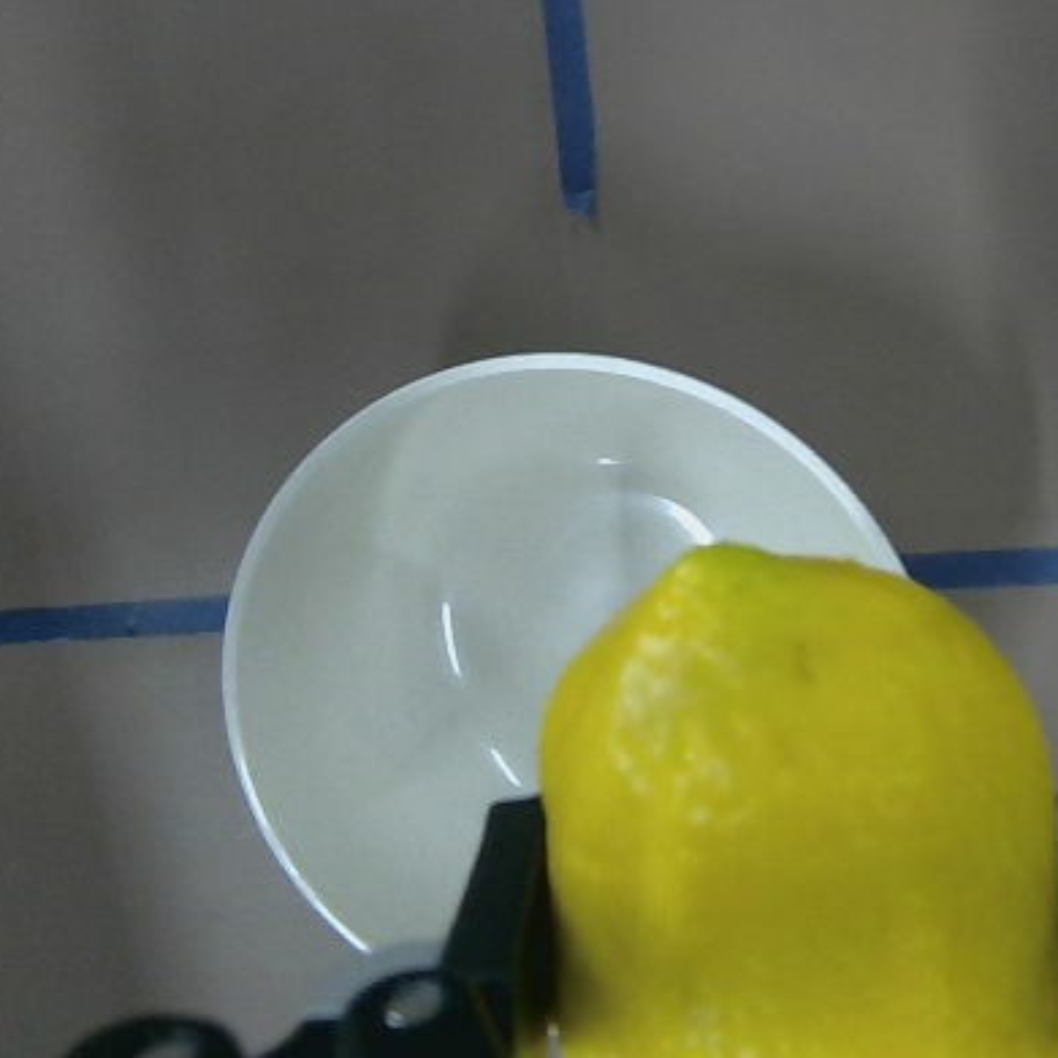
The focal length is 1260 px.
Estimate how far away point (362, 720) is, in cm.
30.6
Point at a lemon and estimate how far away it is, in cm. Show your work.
Pixel: (801, 801)
Endpoints: (543, 801), (1056, 801)
Apparent size = 1056 - 543 = 513 px
Physical size ≈ 5.6 cm
Distance from the camera = focal length · physical size / apparent size = 1260 · 5.6 / 513 = 13.8 cm
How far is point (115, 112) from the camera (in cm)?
32.3
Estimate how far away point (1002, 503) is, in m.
0.316
